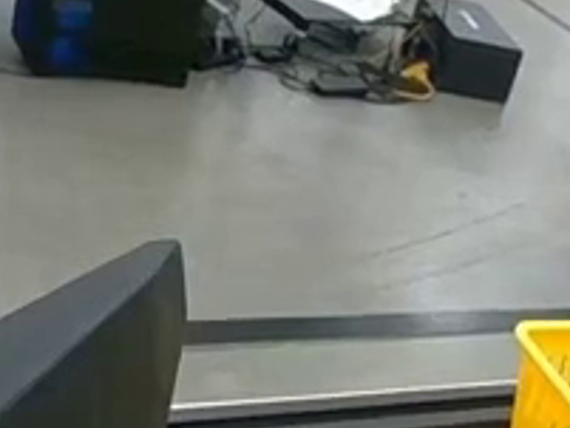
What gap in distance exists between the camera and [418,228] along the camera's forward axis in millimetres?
2160

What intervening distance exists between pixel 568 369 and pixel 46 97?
215.6 centimetres

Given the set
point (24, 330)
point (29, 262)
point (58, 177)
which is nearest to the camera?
point (24, 330)

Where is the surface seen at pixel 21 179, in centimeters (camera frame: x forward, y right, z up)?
(201.2, -55.5, 7.8)

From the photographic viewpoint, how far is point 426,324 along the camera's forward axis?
1.848 m

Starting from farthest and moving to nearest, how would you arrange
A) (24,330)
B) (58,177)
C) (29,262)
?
(58,177), (29,262), (24,330)

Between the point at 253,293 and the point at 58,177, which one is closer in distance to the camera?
the point at 253,293

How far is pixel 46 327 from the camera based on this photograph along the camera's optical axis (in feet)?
0.274

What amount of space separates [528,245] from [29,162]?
3.829 feet

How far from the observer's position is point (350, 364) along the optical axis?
1.698 metres

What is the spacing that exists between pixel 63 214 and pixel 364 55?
4.261 feet

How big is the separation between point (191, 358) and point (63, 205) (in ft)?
1.683

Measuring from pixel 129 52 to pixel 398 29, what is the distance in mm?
1014

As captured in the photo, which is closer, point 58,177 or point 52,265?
point 52,265

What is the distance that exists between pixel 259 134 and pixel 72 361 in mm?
2344

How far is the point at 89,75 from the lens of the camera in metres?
2.441

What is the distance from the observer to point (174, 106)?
2443mm

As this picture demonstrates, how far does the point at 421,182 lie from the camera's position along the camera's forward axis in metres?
2.363

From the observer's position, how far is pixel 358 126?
2.573 meters

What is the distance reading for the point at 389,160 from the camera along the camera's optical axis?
7.991 ft

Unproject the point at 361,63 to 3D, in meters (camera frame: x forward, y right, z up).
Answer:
(2.846, 0.242, 0.473)

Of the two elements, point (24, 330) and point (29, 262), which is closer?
point (24, 330)

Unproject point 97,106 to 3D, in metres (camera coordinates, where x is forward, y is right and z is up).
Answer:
(2.363, -0.468, 0.278)
